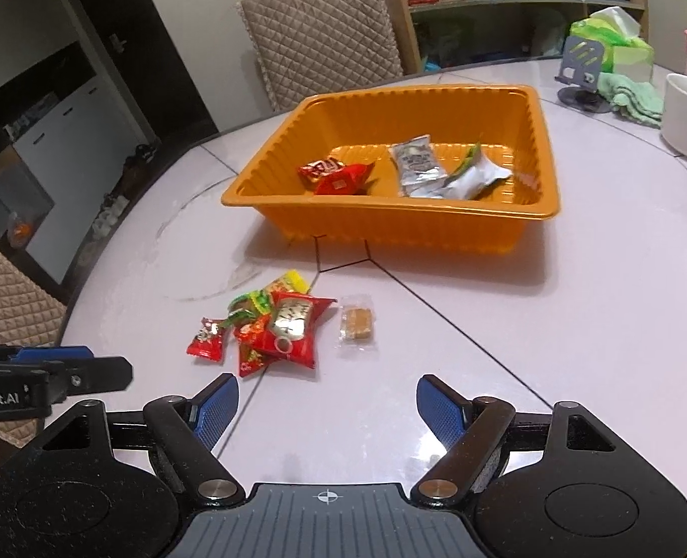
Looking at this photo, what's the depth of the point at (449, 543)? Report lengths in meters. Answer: 0.043 m
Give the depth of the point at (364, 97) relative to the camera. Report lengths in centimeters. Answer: 40.3 cm
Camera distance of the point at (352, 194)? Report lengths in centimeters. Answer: 36.2 cm
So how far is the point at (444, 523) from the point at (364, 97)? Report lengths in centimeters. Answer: 43.4 cm
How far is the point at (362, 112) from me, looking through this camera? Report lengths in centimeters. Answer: 41.7 cm
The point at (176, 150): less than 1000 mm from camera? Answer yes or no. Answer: no
